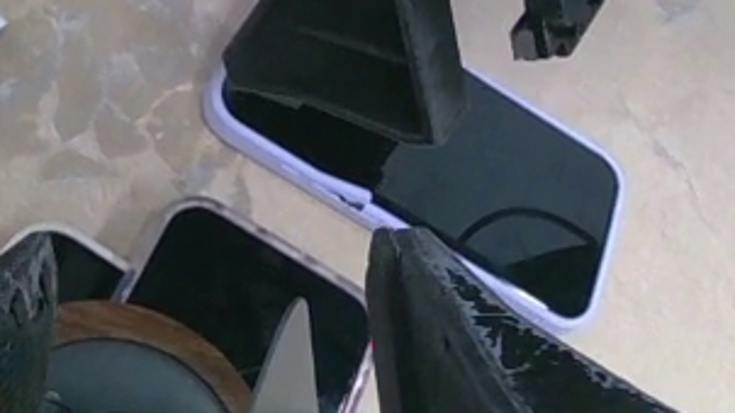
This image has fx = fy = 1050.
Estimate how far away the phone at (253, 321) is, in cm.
30.8
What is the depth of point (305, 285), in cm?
30.6
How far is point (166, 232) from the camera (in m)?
0.30
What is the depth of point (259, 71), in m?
0.30
